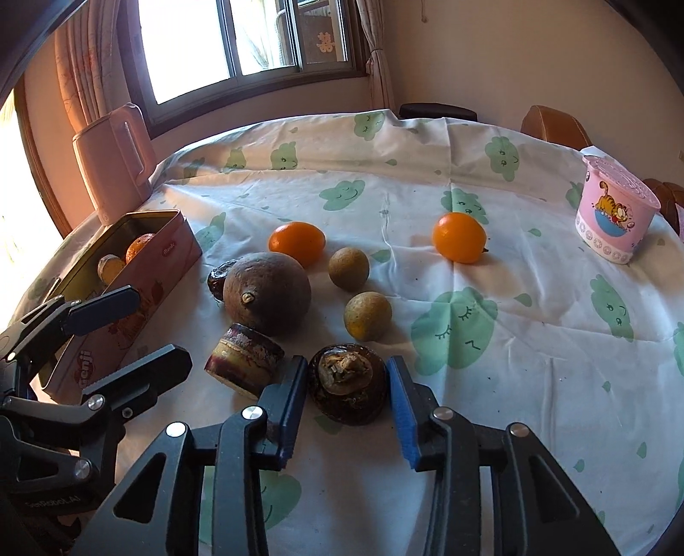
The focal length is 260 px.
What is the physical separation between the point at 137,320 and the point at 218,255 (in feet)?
0.303

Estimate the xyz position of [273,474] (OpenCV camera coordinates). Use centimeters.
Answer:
(-3.3, 8.4, 9.8)

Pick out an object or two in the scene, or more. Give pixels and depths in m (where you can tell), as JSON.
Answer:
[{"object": "big purple-brown fruit", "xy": [266, 293], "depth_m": 0.122}, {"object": "dark brown water chestnut", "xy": [349, 385]}, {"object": "pink cartoon cup", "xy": [614, 214]}, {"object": "cane chunk", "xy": [243, 357], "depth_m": 0.112}, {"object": "pink kettle", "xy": [113, 163]}]

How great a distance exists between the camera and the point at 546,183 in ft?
0.740

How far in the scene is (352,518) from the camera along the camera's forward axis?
81 millimetres

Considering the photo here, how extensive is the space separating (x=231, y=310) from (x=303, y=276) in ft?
0.143

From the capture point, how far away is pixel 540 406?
10.0 centimetres

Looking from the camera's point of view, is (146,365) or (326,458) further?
(326,458)

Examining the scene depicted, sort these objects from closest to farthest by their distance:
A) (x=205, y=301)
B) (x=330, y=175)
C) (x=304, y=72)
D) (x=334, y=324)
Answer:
(x=334, y=324)
(x=205, y=301)
(x=330, y=175)
(x=304, y=72)

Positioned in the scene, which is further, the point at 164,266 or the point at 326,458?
the point at 164,266

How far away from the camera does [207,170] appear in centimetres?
35.3

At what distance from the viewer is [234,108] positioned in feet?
3.383

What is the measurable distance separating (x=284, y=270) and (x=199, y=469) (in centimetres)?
9.8

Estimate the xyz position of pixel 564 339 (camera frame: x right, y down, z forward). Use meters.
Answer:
(0.140, 0.028, 0.122)

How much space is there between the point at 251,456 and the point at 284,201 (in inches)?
9.99

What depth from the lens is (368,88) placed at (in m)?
1.700

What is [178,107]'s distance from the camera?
827mm

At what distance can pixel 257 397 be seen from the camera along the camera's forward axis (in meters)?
0.114
